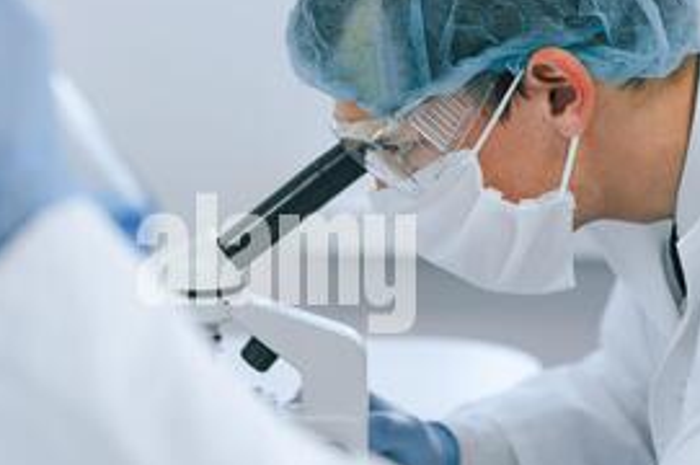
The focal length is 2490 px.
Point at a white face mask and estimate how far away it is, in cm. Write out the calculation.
Location: (492, 223)
Edges: (378, 192), (574, 262)
Size in the image = sqrt((574 - 378)^2 + (262 - 192)^2) = 208 px
Real size: about 14.2 cm
Distance = focal length * real size / size in the image = 2490 * 14.2 / 208 = 170.0 cm
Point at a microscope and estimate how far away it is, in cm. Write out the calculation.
Location: (285, 324)
Edges: (259, 205), (326, 440)
Size in the image = sqrt((326 - 259)^2 + (440 - 205)^2) = 244 px
Real size: about 15.4 cm
Distance = focal length * real size / size in the image = 2490 * 15.4 / 244 = 157.2 cm
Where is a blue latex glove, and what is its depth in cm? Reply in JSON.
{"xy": [417, 450], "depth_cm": 178.6}
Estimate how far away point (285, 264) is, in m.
1.615
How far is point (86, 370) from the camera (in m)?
1.127
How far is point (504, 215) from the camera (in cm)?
168.2
